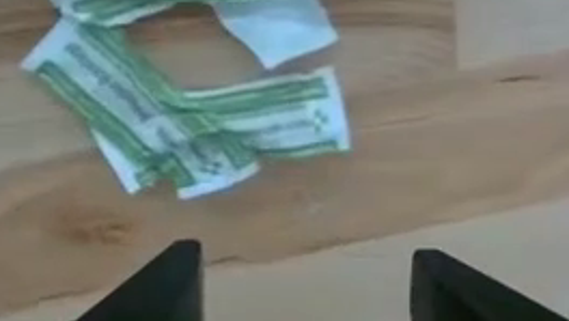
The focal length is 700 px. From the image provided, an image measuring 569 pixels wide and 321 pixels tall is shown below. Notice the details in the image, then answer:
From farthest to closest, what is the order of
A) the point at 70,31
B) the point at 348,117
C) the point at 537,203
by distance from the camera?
the point at 537,203 → the point at 348,117 → the point at 70,31

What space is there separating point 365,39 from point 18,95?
83 millimetres

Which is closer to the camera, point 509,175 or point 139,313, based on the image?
point 139,313

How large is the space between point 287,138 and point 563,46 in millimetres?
73

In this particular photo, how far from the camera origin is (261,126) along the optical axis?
0.555 ft

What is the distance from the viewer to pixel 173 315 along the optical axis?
79mm

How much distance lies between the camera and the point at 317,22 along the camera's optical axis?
164 millimetres

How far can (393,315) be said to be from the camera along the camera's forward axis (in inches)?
8.09

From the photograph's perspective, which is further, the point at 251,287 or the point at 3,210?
the point at 251,287

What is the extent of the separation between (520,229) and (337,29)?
81mm

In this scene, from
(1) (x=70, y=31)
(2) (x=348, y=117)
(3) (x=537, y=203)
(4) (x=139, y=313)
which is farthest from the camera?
(3) (x=537, y=203)

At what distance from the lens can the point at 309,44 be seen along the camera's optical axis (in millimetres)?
165

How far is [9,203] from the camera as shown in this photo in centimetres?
17.1

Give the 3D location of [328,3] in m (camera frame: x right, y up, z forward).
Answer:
(0.010, 0.037, 0.163)

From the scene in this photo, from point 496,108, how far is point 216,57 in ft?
0.242

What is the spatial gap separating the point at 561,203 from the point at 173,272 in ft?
0.458

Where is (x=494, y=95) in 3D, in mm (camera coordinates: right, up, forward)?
(53, 17, 181)

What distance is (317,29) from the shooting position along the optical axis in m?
0.165

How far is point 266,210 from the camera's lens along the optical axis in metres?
0.183

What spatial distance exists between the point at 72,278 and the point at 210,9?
0.263 feet

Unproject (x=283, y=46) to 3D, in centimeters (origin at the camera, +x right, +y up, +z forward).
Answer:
(0.0, 2.7, 16.4)

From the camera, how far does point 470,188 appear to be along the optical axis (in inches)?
7.53

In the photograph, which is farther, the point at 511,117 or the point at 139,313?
the point at 511,117
